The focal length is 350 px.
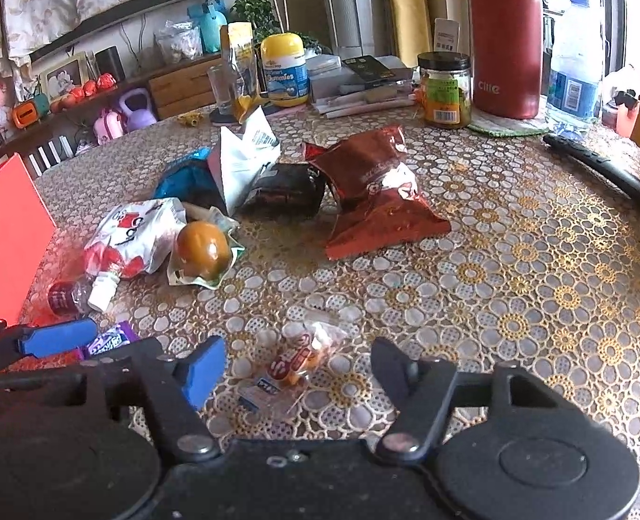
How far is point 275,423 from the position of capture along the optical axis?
5.75 inches

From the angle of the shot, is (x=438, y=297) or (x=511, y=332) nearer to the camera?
(x=511, y=332)

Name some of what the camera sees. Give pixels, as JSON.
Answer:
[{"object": "clear-wrapped orange snack", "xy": [295, 362]}]

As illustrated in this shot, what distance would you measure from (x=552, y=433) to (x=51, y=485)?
0.091 metres

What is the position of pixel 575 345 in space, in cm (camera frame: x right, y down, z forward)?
(13.9, 4.5, 14.9)

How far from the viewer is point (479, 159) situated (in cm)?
30.4

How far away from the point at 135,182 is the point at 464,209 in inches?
13.74

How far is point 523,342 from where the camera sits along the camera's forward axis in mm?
158

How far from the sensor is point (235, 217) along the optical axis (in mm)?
273

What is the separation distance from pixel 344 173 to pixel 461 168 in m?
0.142

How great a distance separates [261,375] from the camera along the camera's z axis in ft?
0.516

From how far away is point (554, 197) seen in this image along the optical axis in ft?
0.811

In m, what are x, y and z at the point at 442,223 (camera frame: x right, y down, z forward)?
(0.081, -0.024, 0.220)

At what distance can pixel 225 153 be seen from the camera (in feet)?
0.833

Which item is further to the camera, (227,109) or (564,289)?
(227,109)

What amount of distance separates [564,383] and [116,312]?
0.895ft

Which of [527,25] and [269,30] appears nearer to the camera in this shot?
[527,25]

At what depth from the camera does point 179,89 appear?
132.6 cm
